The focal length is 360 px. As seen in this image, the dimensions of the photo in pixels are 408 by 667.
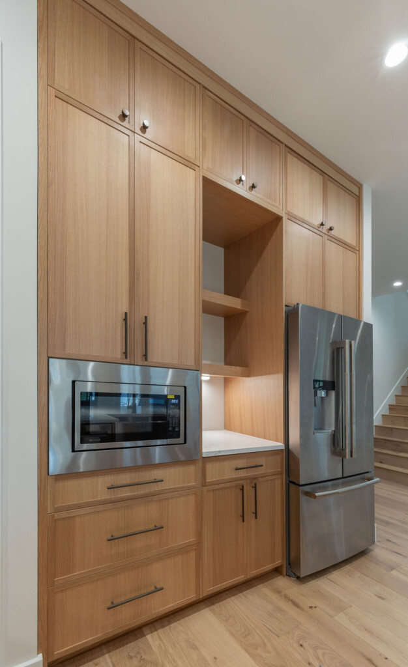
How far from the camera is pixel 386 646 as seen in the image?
168 centimetres

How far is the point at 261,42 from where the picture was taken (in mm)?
1872

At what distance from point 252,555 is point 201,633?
49 cm

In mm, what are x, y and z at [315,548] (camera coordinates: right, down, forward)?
(683, 1316, 2219)

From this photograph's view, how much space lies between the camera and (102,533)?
1535 millimetres

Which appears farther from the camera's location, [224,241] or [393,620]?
[224,241]

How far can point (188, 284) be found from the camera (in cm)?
191

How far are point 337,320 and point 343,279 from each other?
1.90 feet

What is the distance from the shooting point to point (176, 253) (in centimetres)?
187

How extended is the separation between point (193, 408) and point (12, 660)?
45.9 inches

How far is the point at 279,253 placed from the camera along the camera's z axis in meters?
2.40

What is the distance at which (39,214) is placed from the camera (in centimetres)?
144

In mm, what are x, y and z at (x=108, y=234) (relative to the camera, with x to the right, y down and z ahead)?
(-429, -443, 1631)

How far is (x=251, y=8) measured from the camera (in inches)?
66.9

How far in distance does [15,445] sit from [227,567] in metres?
1.34

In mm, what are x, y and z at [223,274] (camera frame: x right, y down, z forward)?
(157, -467, 2877)

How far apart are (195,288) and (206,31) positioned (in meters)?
1.28

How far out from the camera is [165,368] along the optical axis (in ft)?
5.81

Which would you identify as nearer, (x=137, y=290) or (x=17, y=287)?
(x=17, y=287)

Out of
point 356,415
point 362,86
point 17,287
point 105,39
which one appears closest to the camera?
point 17,287

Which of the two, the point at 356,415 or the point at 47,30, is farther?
the point at 356,415

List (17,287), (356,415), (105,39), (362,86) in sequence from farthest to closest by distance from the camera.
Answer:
(356,415) → (362,86) → (105,39) → (17,287)

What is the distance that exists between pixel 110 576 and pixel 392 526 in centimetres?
263
